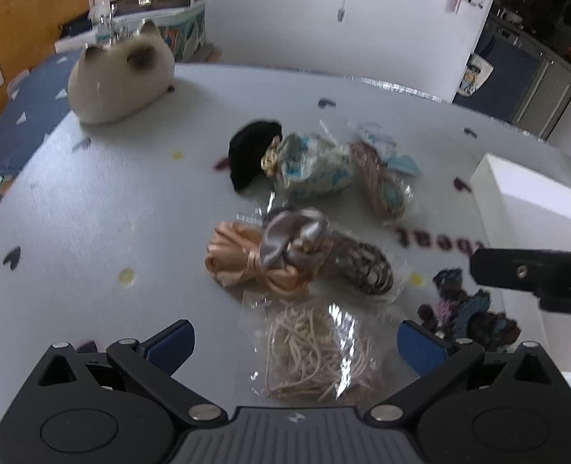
am i right that the spot at x=517, y=223 is further from camera than the spot at x=291, y=34
Write 1 for yes and 0 for no.
0
Depth to the spot at x=48, y=370, please. Answer in millimetres.
Somewhere near 65 mm.
How far does the camera sit from the spot at x=484, y=423 in millimetres?
46 mm or so.
